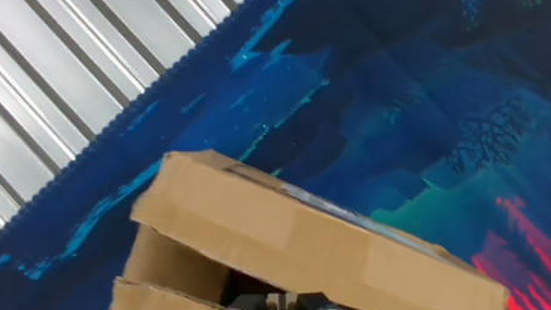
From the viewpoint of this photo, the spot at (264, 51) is eighteen inches away.
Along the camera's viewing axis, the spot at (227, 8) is eighteen inches out.
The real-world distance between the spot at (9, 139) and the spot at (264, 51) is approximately nine inches.
